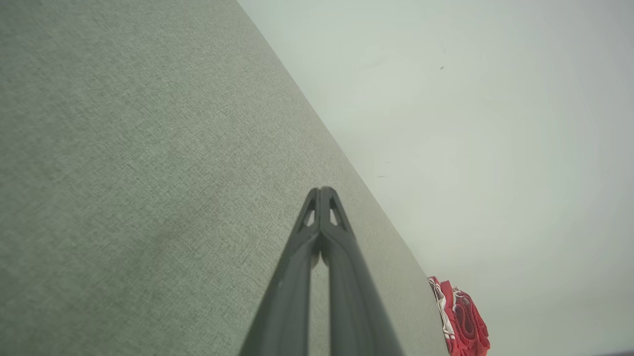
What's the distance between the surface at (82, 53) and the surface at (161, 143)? Roughly 7.2 cm.
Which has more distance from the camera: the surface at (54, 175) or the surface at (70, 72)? The surface at (70, 72).
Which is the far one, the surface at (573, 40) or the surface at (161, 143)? The surface at (573, 40).
